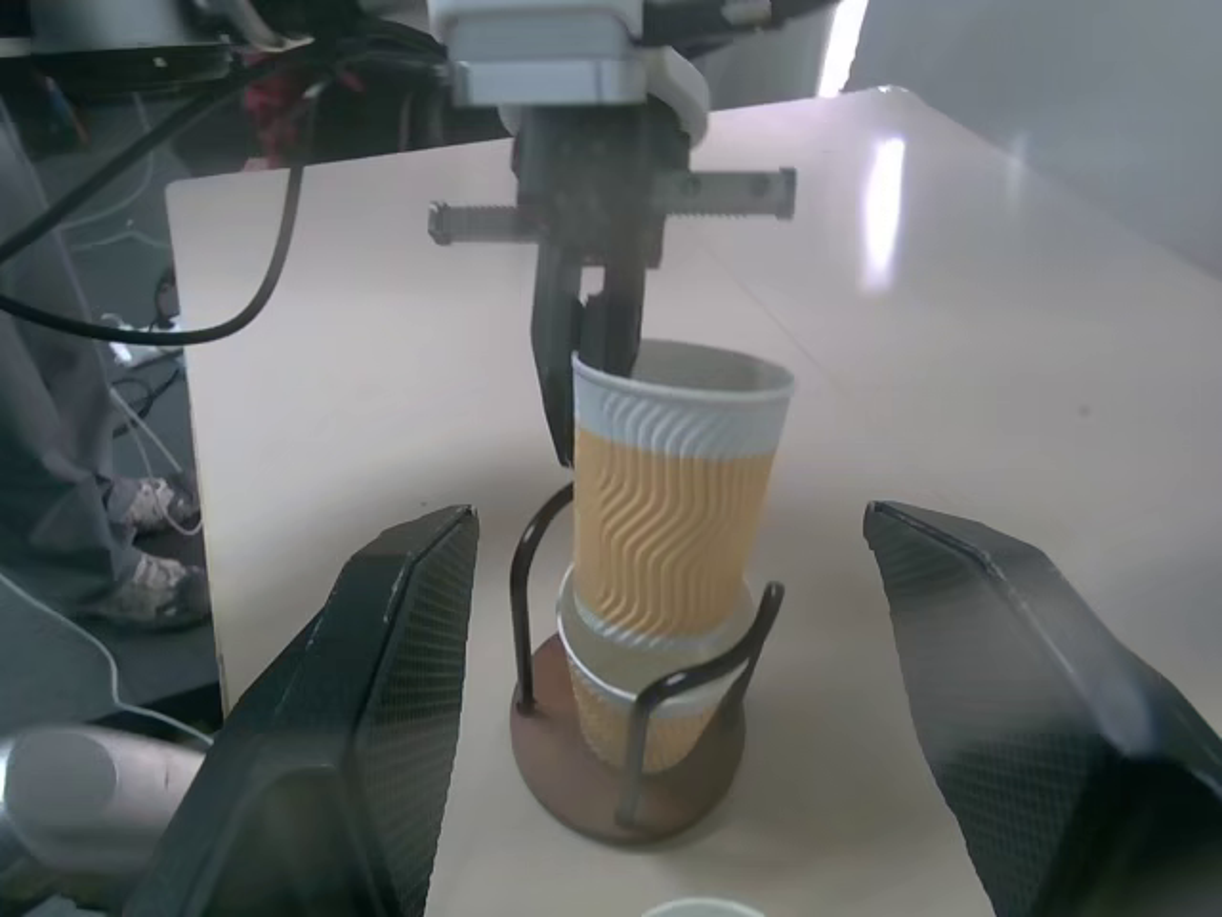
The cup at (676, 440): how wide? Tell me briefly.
The cup at (676, 440) has a width of 5.6 centimetres.
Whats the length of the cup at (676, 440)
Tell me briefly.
The object referred to as the cup at (676, 440) is roughly 9.8 centimetres long.
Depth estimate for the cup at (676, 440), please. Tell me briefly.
The camera sees the cup at (676, 440) at a depth of 20.1 centimetres.
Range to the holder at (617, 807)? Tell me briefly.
Looking through the camera, the holder at (617, 807) is about 30.2 centimetres away.
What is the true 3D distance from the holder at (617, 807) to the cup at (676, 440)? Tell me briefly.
The holder at (617, 807) and the cup at (676, 440) sit about 17.7 centimetres from each other.
